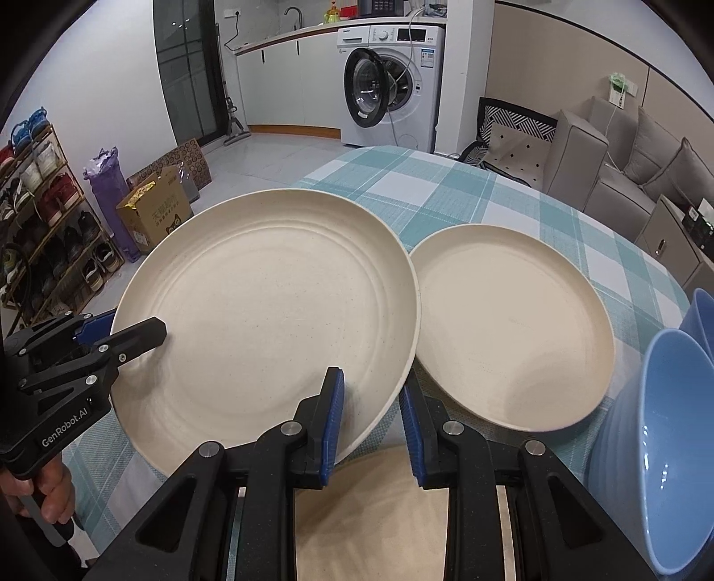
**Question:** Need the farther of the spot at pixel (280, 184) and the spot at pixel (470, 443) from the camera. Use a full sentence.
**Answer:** Of the spot at pixel (280, 184) and the spot at pixel (470, 443), the more distant from the viewpoint is the spot at pixel (280, 184).

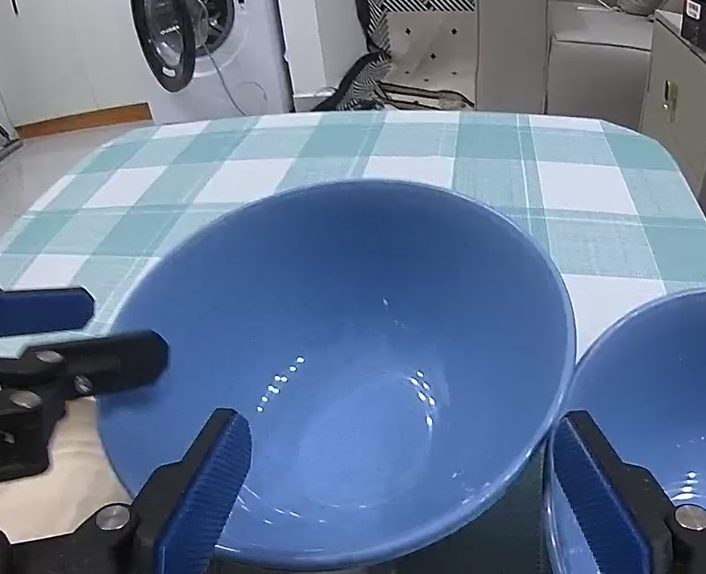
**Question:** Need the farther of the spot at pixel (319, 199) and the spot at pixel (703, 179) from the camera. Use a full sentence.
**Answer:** Of the spot at pixel (319, 199) and the spot at pixel (703, 179), the more distant from the viewpoint is the spot at pixel (703, 179).

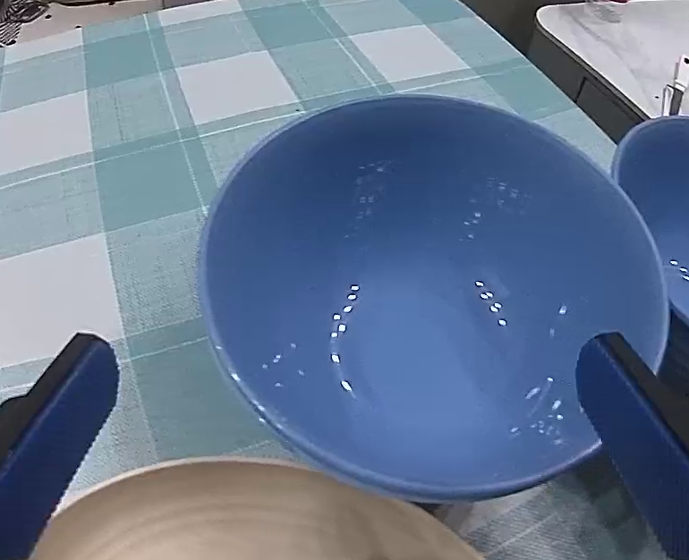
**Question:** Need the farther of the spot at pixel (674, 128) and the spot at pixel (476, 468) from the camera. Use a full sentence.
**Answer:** Of the spot at pixel (674, 128) and the spot at pixel (476, 468), the more distant from the viewpoint is the spot at pixel (674, 128).

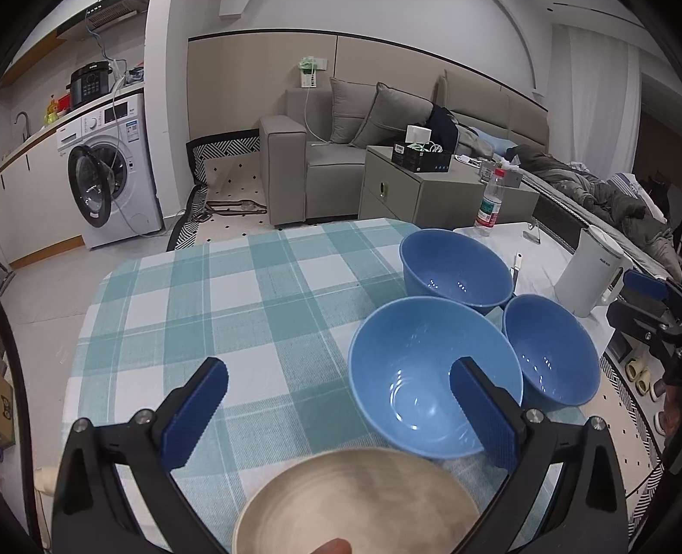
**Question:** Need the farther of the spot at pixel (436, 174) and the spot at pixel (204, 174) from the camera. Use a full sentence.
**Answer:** Of the spot at pixel (436, 174) and the spot at pixel (204, 174), the more distant from the viewpoint is the spot at pixel (204, 174).

